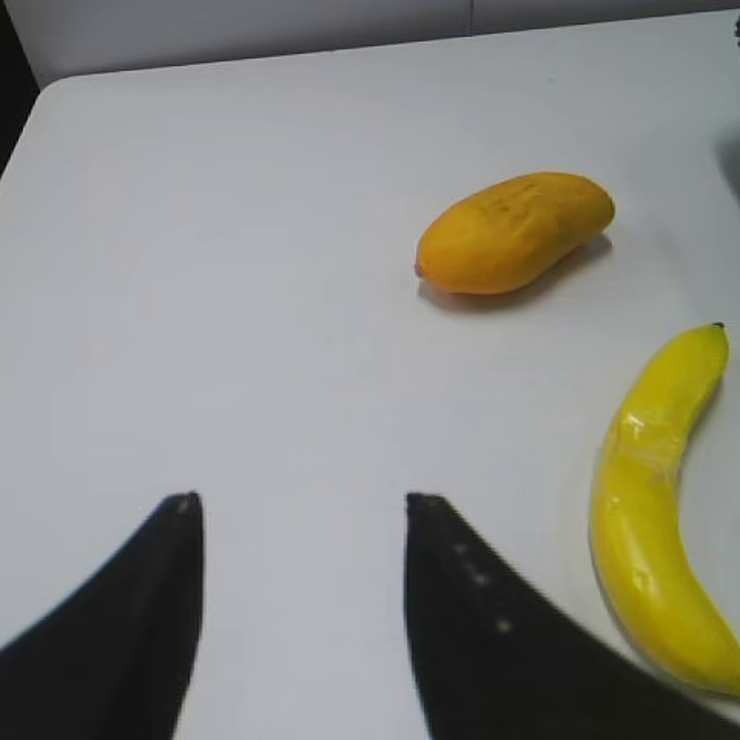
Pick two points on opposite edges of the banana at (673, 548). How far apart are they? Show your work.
Real span ~ 13.6 cm
Opposite edges: (649, 364), (692, 684)
Span in pixels = sqrt((692 - 649)**2 + (684 - 364)**2) = 323 px
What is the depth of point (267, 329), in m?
0.392
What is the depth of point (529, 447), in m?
0.347
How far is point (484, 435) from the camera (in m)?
0.352
